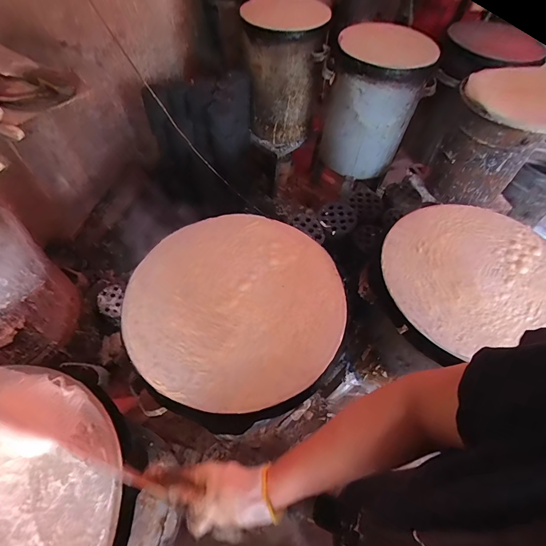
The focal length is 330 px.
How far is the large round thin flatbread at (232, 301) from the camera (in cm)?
57.4
